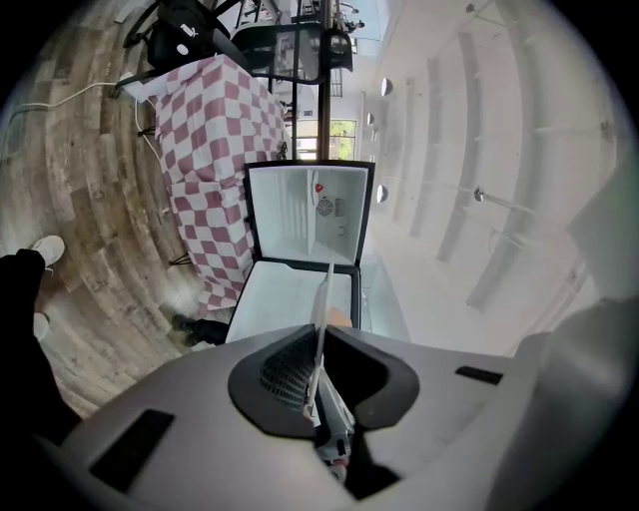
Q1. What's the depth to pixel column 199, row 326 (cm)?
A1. 107.6 centimeters

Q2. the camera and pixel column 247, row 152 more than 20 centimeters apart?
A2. yep

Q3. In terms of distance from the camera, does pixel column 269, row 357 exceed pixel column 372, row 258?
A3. nope

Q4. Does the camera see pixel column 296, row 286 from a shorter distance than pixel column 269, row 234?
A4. yep

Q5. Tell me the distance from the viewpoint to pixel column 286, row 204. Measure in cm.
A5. 75.7 centimeters

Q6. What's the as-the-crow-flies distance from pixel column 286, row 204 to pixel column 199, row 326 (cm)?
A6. 134.1 centimeters

